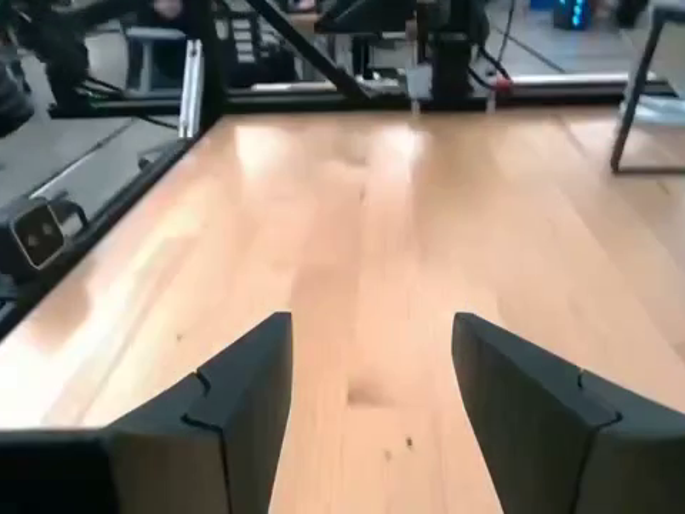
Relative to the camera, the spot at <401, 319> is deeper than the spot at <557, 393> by 9.2 inches.
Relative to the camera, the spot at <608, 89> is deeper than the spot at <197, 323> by 14.0 inches.
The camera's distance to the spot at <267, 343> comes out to 3.3 inches.
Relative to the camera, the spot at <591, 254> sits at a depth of 13.9 inches.
